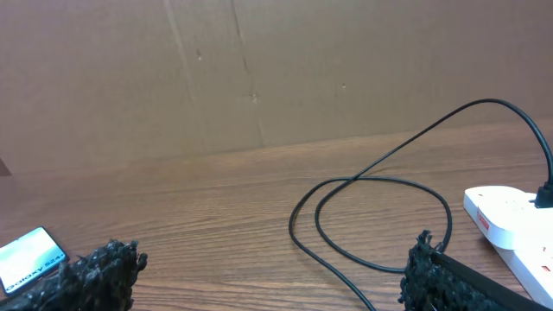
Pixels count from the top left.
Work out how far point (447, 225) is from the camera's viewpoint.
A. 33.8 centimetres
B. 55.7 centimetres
A. 33.8 centimetres
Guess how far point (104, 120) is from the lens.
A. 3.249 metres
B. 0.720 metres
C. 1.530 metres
B. 0.720 metres
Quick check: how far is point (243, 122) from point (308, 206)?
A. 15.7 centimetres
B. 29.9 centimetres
B. 29.9 centimetres
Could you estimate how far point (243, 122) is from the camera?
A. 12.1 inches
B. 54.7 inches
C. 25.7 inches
C. 25.7 inches
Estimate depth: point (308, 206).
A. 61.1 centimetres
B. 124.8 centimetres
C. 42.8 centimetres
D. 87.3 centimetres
C. 42.8 centimetres
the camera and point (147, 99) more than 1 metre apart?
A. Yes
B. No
B. No
